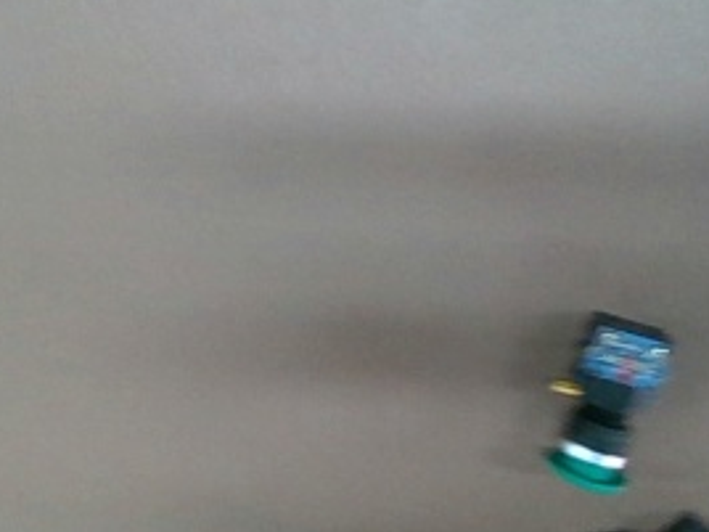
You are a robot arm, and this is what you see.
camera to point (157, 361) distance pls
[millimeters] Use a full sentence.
In this image, the depth of point (157, 361) is roughly 524mm.
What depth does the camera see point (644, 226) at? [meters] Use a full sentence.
From the lens, point (644, 226) is about 0.48m away.
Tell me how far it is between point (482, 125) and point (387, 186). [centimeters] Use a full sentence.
The distance separating point (482, 125) and point (387, 186) is roughly 5cm.
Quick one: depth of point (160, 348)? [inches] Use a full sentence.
The distance between the lens and point (160, 348) is 21in.
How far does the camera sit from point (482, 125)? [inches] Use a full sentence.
Measured from the camera, point (482, 125) is 19in away.
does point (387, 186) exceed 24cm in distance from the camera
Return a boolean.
True
